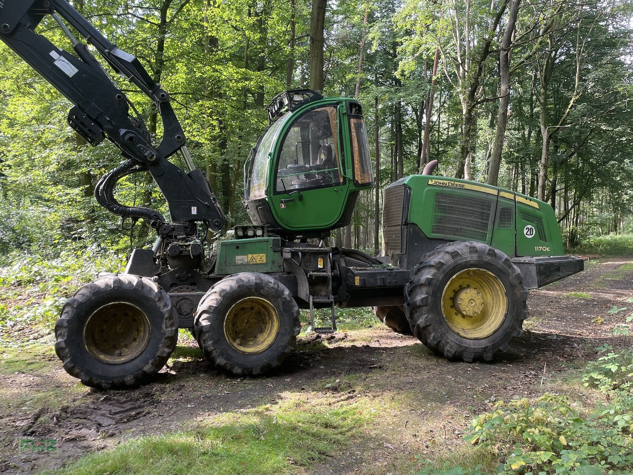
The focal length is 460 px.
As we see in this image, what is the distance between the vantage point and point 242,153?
44.3ft

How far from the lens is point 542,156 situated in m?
20.2

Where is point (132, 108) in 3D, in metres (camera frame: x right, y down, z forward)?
(-2.24, -1.57, 5.56)

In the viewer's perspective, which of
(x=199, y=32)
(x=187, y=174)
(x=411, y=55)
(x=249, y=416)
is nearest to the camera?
(x=249, y=416)

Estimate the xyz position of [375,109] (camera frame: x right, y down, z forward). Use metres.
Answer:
(2.83, -6.19, 22.00)

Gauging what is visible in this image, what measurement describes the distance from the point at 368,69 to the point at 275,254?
67.2 ft

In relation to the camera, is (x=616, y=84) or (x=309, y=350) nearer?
(x=309, y=350)

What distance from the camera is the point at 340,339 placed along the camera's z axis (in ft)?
23.1

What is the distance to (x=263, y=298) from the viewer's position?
5.22 meters

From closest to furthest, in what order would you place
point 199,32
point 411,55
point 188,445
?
1. point 188,445
2. point 199,32
3. point 411,55

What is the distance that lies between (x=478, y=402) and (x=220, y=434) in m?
2.34

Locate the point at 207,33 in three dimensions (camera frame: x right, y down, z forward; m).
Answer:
(-3.10, -5.79, 12.95)

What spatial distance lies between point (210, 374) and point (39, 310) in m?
3.79

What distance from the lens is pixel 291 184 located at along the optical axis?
233 inches

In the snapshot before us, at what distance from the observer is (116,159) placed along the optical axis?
38.7 feet

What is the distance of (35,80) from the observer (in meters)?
13.3

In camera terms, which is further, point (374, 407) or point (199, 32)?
point (199, 32)

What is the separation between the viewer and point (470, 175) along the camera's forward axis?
1410cm

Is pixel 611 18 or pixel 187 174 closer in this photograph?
pixel 187 174

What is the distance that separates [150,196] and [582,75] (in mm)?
19979

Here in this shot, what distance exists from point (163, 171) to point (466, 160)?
10.4 m

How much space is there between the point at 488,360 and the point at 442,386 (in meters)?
1.34

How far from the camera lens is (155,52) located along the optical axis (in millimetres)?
12188
